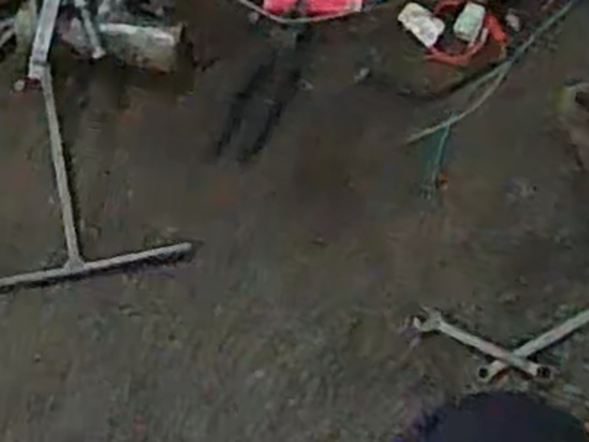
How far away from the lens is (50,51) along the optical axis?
2.764 feet

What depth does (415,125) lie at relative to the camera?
0.885 meters

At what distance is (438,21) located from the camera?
2.937 feet

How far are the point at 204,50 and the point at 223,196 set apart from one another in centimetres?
12.9

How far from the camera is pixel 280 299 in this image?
860 millimetres

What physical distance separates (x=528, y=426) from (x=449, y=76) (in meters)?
0.305

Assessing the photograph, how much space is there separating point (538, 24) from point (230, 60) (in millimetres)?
276

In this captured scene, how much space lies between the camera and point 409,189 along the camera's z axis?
0.878m

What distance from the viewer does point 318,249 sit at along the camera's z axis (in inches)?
34.23

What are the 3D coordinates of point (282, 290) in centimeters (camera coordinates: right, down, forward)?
(-1.0, 5.8, 86.1)

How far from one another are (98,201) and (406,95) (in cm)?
28.4

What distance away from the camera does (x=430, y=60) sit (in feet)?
2.933

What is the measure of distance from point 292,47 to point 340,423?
12.75 inches

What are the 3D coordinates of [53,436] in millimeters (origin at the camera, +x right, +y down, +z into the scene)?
(-196, 175, 841)

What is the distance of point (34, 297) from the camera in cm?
85.6

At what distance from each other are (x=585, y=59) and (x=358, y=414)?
14.33 inches

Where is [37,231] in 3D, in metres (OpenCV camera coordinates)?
(-0.218, 0.009, 0.859)

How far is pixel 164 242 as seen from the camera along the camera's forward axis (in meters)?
0.864
